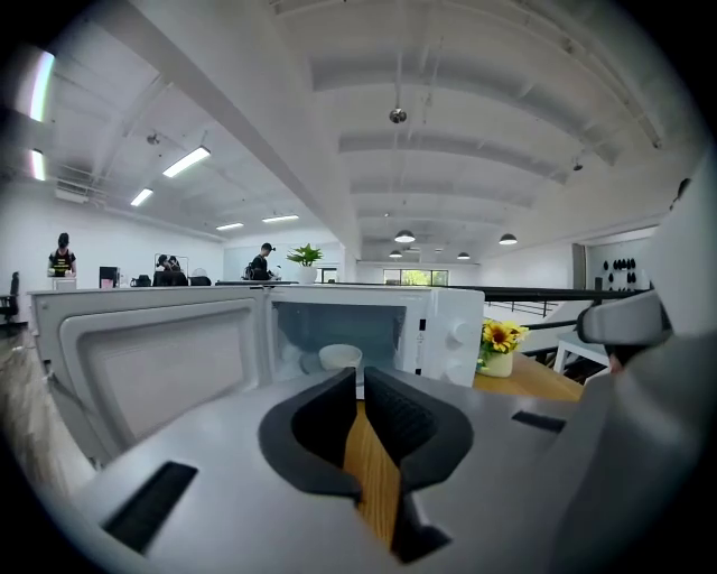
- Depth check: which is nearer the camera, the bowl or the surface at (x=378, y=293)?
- The surface at (x=378, y=293), by the look of it.
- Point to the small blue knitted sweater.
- I can't answer that: there isn't a small blue knitted sweater in the photo.
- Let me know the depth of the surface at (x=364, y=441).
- Somewhere near 0.23 m.
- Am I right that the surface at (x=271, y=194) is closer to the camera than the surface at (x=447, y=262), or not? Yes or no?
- yes
